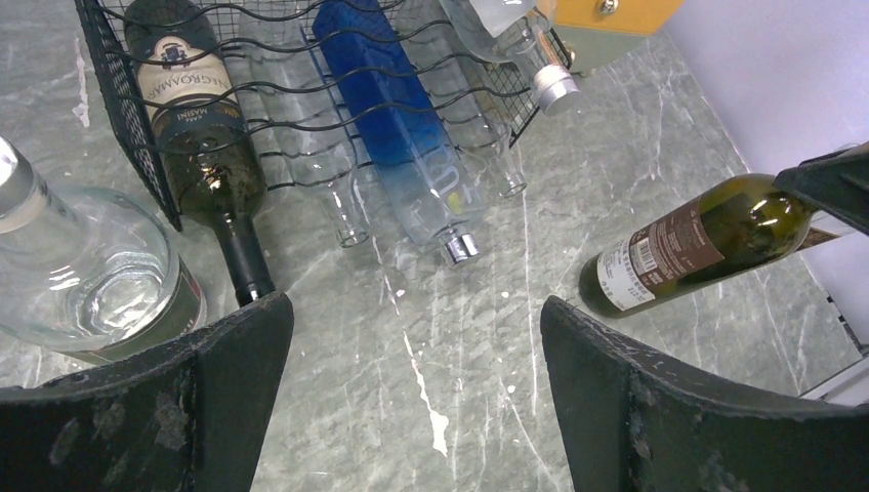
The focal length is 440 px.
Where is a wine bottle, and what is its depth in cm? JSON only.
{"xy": [740, 226], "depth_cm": 33.2}
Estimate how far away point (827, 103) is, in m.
0.615
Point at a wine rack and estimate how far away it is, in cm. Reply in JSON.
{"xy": [139, 146], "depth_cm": 28.6}
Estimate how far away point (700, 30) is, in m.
0.747
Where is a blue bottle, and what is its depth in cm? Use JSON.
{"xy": [436, 197], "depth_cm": 39.5}
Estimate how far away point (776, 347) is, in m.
0.552
